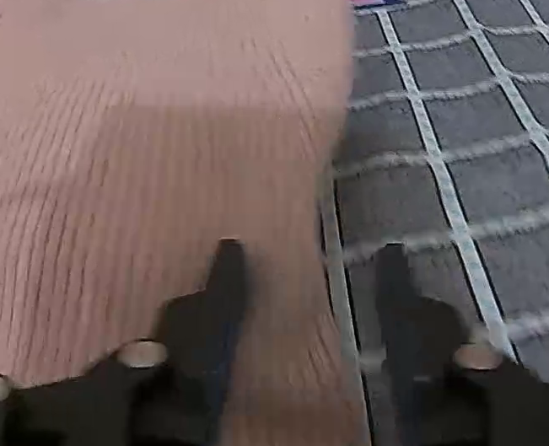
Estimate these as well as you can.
From the camera's viewpoint, the closer of the spot at x=363, y=41 and the spot at x=261, y=209 is the spot at x=261, y=209.
Between the spot at x=496, y=389 and the spot at x=161, y=54, the one more in the foreground is the spot at x=496, y=389.
The distance between the camera and the spot at x=14, y=206 comes out to 14 centimeters.
Seen from the camera, the spot at x=188, y=94 lies at a depth of 17 centimeters.
The depth of the spot at x=277, y=60 is 18 centimeters.
The estimated distance from the spot at x=188, y=94 to the spot at x=277, y=60 is 3 centimeters.
